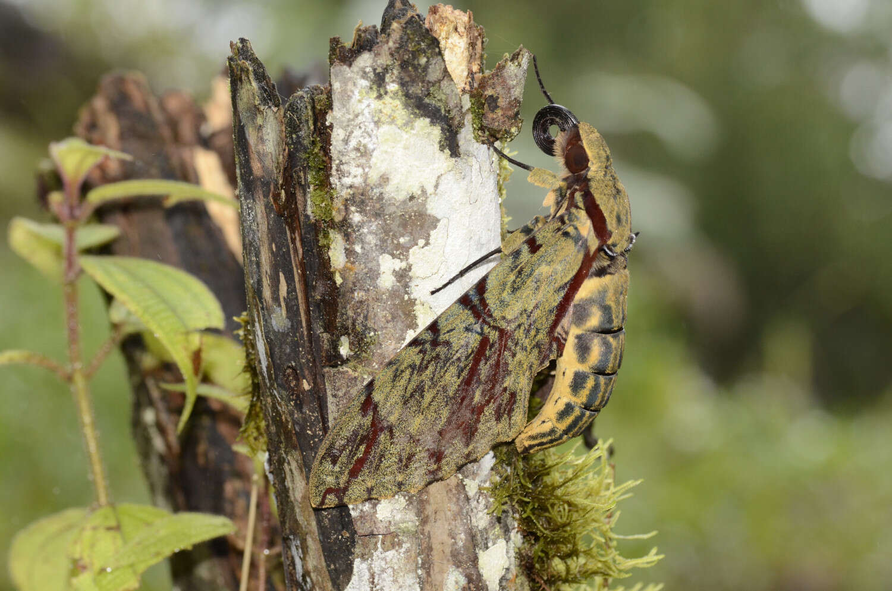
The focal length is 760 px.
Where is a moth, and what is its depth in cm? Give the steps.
Location: (502, 339)
Edge pixels: (349, 503), (624, 190)
Size in the image = √((624 − 349)² + (503 − 190)²) = 417 px
Physical size ≈ 5.9 cm
Distance = focal length × physical size ÷ size in the image = 760 × 5.9 ÷ 417 = 10.8 cm
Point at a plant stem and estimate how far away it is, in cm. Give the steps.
Location: (76, 351)
Edge pixels: (68, 183), (100, 503)
Size in the image = √((100 − 68)² + (503 − 183)²) = 322 px
Physical size ≈ 5.8 cm
Distance = focal length × physical size ÷ size in the image = 760 × 5.8 ÷ 322 = 13.7 cm
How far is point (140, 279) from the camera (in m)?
0.12
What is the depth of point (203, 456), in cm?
16.2
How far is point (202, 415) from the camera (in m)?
0.16
